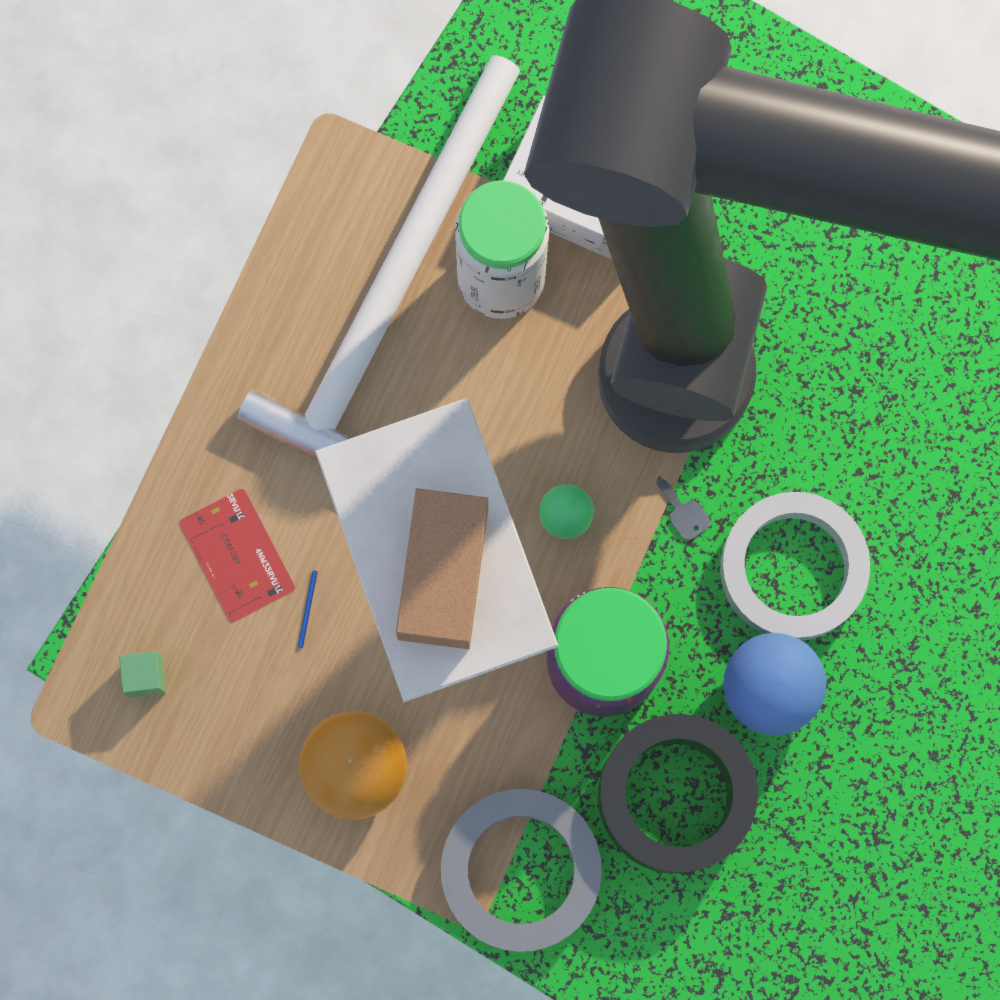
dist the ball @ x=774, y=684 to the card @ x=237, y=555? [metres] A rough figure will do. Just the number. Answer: 0.4
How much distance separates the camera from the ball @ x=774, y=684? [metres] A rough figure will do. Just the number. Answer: 1.7
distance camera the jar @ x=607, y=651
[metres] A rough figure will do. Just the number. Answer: 1.7
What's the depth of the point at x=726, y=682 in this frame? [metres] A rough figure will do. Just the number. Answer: 1.7
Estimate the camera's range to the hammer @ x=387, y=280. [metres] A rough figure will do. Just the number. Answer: 1.8
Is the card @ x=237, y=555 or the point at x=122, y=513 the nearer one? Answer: card @ x=237, y=555
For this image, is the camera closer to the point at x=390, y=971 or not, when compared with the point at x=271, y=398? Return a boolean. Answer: false
